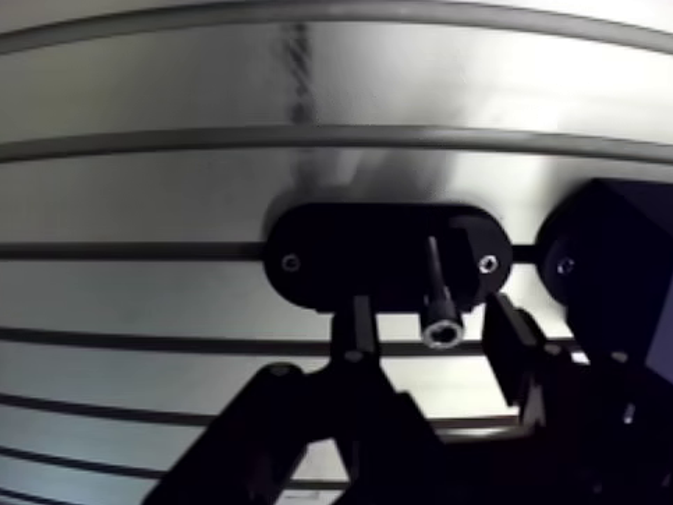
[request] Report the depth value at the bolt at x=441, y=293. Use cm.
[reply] 18.4 centimetres
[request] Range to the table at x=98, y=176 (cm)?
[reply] 21.4 centimetres
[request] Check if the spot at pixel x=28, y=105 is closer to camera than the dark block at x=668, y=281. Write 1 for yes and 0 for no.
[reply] 0
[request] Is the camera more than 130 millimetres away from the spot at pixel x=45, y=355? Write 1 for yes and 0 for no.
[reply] 1
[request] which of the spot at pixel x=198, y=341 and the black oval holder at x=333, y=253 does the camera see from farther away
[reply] the spot at pixel x=198, y=341
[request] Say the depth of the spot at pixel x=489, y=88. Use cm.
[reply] 19.7 centimetres
